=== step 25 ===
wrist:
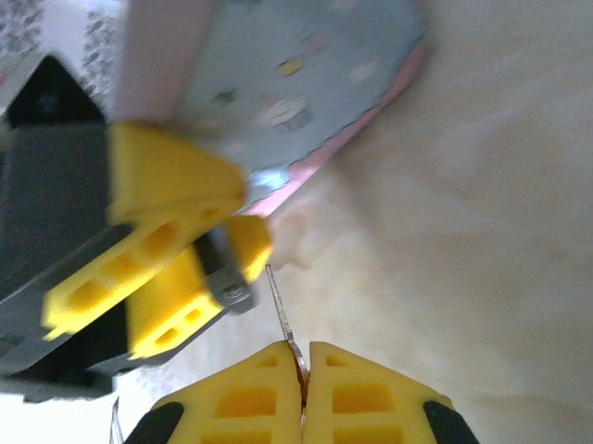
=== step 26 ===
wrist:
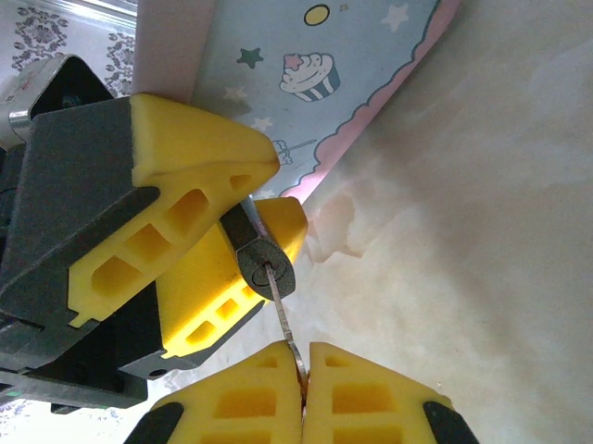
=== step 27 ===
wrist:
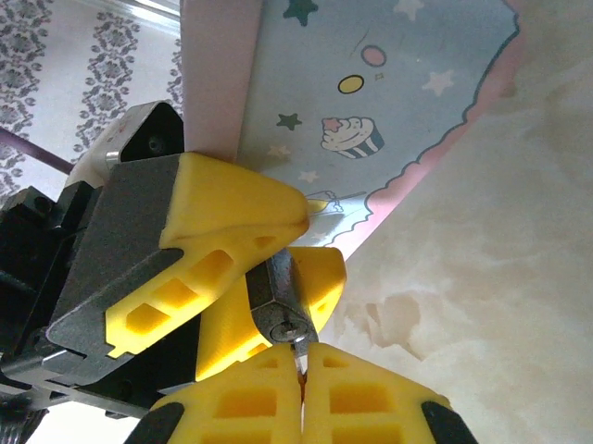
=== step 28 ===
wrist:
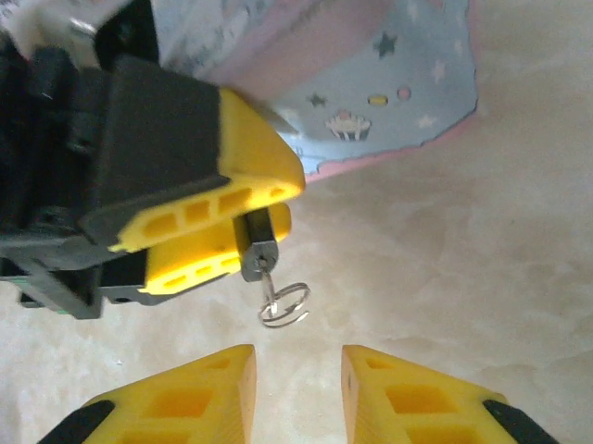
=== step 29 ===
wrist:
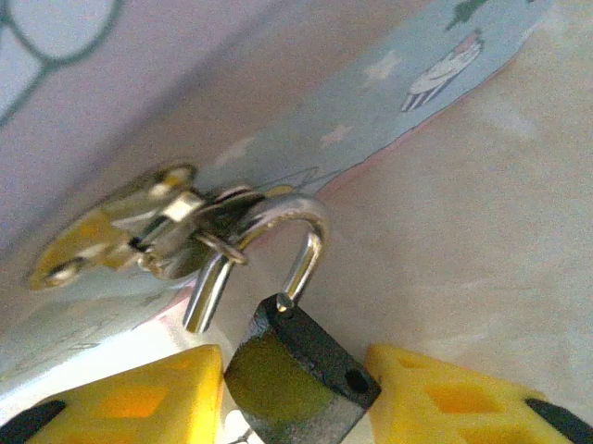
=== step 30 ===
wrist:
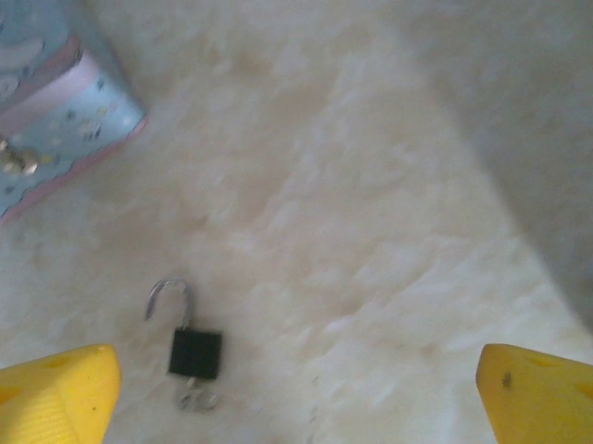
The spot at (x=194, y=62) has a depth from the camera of 299mm.
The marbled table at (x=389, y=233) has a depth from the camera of 228mm.
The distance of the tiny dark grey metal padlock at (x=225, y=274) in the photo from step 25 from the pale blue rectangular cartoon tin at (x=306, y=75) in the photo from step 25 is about 59mm.
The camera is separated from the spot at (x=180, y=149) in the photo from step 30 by 278mm.
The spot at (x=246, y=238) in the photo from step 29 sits 71mm from the camera.
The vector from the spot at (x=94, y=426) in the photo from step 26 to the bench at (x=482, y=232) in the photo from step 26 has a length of 723mm.
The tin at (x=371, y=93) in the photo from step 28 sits 116mm from the camera.
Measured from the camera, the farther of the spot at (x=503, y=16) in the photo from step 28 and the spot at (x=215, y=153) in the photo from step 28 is the spot at (x=503, y=16) in the photo from step 28.
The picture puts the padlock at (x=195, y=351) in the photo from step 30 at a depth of 222mm.
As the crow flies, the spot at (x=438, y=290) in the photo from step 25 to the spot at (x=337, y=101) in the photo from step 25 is 62mm.
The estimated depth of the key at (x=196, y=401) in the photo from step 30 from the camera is 222mm.
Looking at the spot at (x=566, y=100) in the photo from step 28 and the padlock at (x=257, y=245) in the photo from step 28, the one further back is the spot at (x=566, y=100) in the photo from step 28.
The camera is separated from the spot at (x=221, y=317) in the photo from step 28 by 218mm.
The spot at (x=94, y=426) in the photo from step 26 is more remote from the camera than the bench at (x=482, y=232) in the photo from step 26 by 510mm.
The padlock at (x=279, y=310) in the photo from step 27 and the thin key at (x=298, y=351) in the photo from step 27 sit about 13mm from each other.
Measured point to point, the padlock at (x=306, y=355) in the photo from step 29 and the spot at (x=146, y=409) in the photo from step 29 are 33mm apart.
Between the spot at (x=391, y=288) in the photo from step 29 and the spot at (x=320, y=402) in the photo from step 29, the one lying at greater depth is the spot at (x=391, y=288) in the photo from step 29.
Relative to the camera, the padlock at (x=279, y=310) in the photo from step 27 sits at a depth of 95mm.
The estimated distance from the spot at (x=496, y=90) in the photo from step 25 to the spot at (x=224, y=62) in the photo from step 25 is 67mm.
